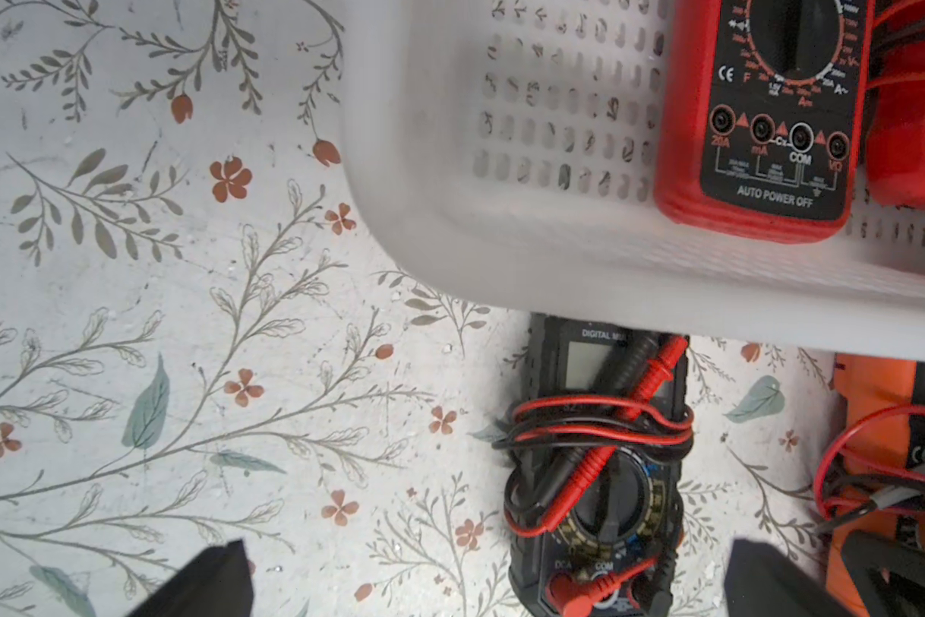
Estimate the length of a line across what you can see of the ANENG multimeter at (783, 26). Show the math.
Actual span ~ 8.3 cm
Endpoints: (677, 12), (867, 37)
Span in pixels = sqrt((867 - 677)**2 + (37 - 12)**2) = 192 px
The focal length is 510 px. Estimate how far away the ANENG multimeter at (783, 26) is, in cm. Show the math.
Distance = focal length * actual span / span in pixels = 510 * 8.3 / 192 = 22.0 cm
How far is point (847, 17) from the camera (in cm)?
21.9
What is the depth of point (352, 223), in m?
0.217
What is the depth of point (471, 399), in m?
0.229
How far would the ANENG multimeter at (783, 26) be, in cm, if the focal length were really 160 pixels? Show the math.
Distance = focal length * actual span / span in pixels = 160 * 8.3 / 192 = 6.9 cm
